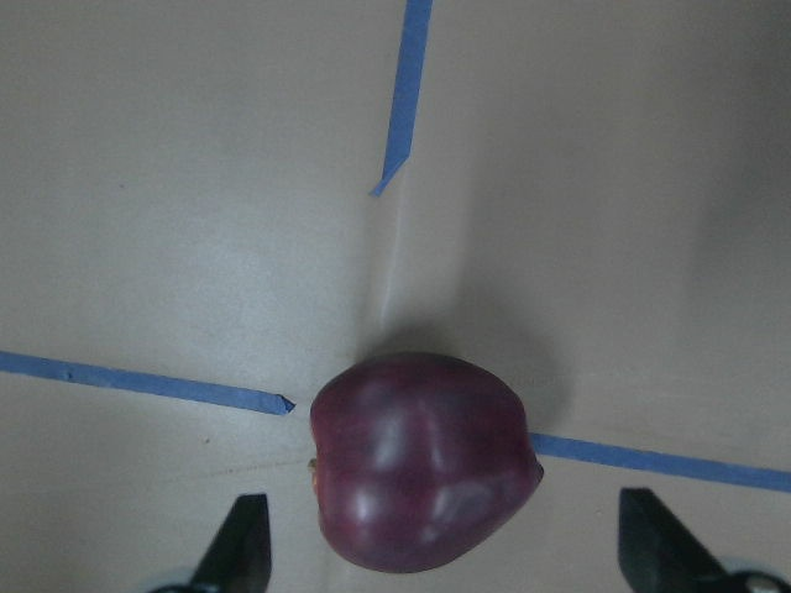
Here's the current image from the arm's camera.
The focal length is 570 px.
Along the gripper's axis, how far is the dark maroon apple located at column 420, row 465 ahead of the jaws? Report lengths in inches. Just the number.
1.3
